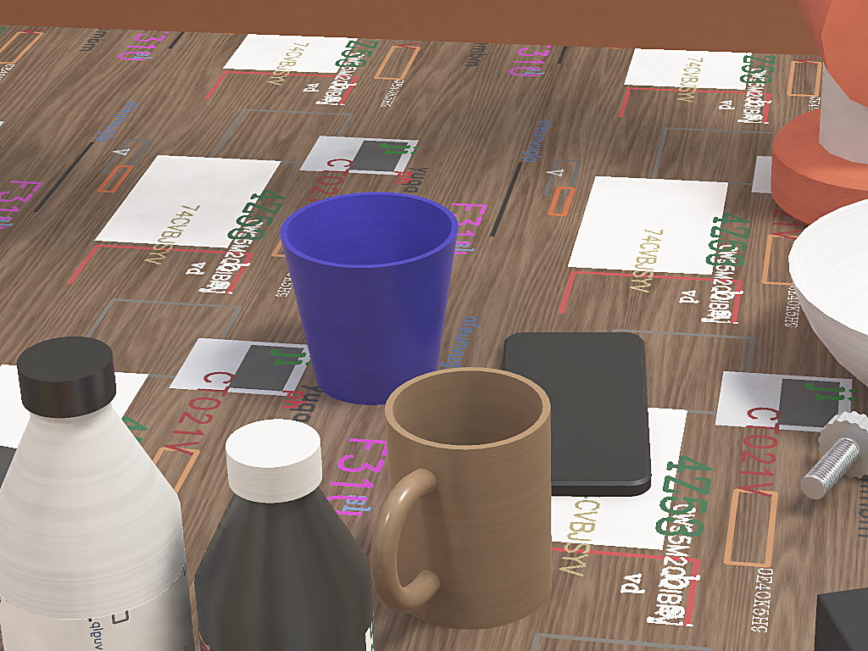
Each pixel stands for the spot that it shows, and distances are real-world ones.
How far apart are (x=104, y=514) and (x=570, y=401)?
1.233 ft

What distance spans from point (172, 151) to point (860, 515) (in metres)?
0.54

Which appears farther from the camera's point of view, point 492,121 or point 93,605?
point 492,121

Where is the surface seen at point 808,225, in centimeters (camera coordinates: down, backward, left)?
(-5.5, -121.5, -20.4)

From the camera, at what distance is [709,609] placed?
2.959ft

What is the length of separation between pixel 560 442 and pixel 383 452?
0.267ft

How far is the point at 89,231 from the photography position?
1241 mm

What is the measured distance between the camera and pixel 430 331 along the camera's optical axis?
3.440 ft

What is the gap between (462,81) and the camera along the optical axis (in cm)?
142.4

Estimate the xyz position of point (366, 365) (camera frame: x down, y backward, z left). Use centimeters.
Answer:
(1.9, -104.4, 3.2)

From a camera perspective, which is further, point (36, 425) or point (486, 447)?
point (486, 447)

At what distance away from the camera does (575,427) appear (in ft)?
3.34

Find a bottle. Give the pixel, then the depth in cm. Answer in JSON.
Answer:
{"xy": [86, 518], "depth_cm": 70.1}

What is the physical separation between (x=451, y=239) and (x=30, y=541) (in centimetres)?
37.3

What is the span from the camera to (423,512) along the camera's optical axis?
0.88m

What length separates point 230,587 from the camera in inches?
27.91

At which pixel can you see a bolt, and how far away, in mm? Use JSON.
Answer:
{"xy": [838, 453], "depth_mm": 968}

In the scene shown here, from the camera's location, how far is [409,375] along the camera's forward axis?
3.458 feet

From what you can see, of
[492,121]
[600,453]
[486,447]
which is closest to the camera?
[486,447]
